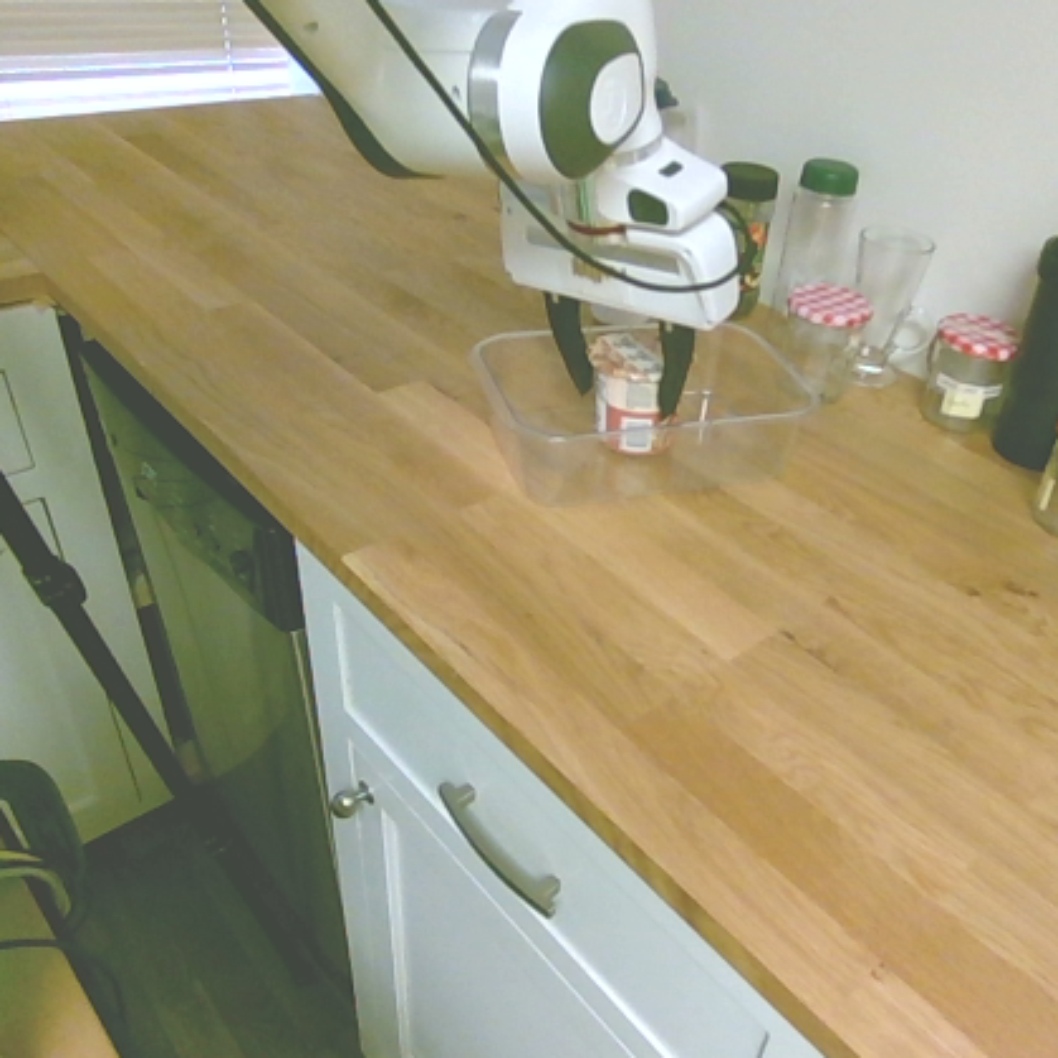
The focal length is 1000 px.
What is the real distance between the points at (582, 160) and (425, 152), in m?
0.098
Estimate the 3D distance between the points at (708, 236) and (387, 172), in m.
0.214
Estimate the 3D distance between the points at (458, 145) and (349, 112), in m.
0.069
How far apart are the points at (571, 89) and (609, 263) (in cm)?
19.0
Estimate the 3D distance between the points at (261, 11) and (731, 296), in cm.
34.4
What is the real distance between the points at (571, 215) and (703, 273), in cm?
10.1
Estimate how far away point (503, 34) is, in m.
0.554
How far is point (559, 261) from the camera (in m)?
0.762
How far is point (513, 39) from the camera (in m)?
0.551
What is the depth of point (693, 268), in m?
0.689
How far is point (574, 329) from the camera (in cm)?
80.8
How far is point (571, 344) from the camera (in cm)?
82.0
